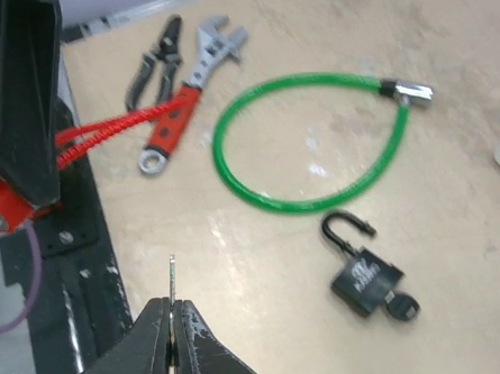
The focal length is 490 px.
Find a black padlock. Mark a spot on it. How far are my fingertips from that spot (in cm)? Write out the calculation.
Where the fingertips would meet: pixel (173, 313), depth ≈ 14.8 cm
Black padlock: pixel (367, 279), depth ≈ 46.9 cm
Ahead = object depth - fingertip depth = 46.9 - 14.8 = 32.1 cm
Right of the fingertips ≈ 18.3 cm
Down from the fingertips ≈ 2.4 cm
Distance = sqrt(ahead^2 + right^2 + down^2) = sqrt(32.1^2 + 18.3^2 + 2.4^2) = 37.0 cm
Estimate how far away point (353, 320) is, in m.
0.48
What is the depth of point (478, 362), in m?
0.45
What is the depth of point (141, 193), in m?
0.58
